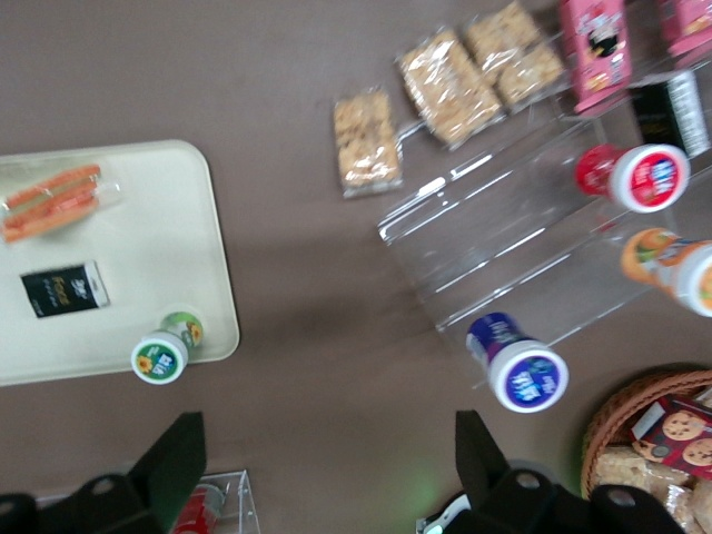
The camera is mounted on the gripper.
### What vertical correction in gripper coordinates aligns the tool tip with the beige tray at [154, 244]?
Up by 36 millimeters.

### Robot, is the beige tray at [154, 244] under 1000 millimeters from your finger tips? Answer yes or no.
Yes.

